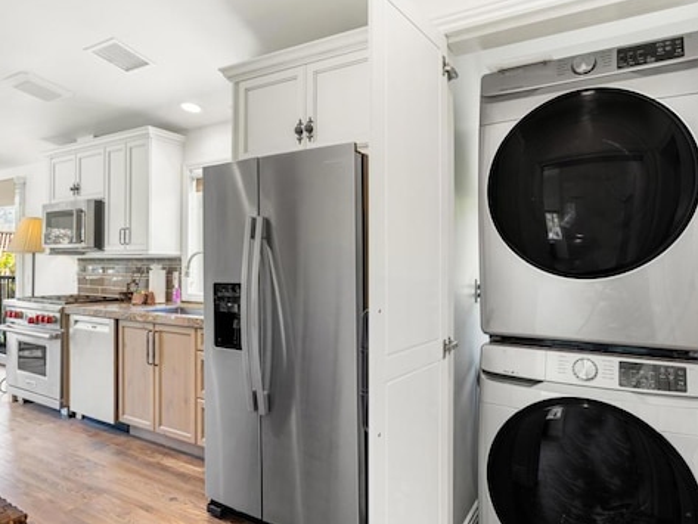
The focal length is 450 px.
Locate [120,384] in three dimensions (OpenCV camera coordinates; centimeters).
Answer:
(-170, 91, 336)

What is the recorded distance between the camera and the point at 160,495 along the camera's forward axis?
2.52 metres

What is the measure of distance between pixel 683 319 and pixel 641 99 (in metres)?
0.71

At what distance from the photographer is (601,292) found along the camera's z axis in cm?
145

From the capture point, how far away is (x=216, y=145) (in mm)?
3920

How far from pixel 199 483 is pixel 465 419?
5.54 feet

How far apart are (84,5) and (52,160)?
2.67 metres

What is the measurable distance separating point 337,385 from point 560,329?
0.92 m

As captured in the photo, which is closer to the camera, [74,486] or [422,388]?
[422,388]

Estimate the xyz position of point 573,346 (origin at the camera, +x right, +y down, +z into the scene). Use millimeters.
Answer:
(789, 297, 1531)

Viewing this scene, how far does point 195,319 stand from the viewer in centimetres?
290

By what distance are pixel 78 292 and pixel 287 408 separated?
3.85 meters

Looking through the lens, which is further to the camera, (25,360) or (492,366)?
(25,360)

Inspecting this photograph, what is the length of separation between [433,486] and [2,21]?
321cm

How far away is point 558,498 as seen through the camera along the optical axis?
147 centimetres

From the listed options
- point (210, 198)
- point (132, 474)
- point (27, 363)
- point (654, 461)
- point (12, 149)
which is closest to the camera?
point (654, 461)

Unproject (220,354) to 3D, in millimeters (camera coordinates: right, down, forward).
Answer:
(-645, 472, 2267)

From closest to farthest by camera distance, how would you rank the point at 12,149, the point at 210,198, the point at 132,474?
the point at 210,198, the point at 132,474, the point at 12,149

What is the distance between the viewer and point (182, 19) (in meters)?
2.45

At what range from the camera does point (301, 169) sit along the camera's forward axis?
199 centimetres

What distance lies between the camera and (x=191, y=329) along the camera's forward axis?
2946 mm

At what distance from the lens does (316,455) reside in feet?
6.36
